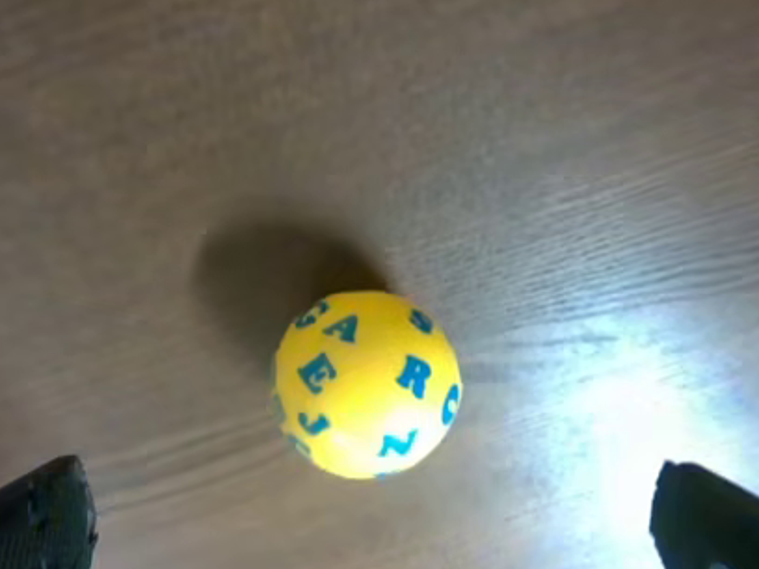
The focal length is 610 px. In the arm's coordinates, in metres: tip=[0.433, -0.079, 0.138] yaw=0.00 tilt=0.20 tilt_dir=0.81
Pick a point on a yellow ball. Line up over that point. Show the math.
Yellow ball: at (367, 367)
Going straight down, the gripper lands at: (329, 253)
Offset right in the picture ~ 0.009 m
Offset up in the picture ~ -0.022 m
Picture right, in the arm's axes = (cos(yaw), sin(yaw)) = (cos(0.00), sin(0.00)) = (1.000, 0.000)
Picture up, in the arm's axes = (-sin(yaw), cos(yaw)) = (0.000, 1.000)
Move = offset right * picture right + offset up * picture up = 0.009 * (1.000, 0.000) + (-0.022) * (0.000, 1.000) = (0.009, -0.022) m
New position = tip + move = (0.433, -0.079) + (0.009, -0.022) = (0.442, -0.101) m
Length of the move = sqrt(0.009**2 + (-0.022)**2) = 0.024 m
Already lined up (within 0.02 m)? 0.024 >= 0.02, so no
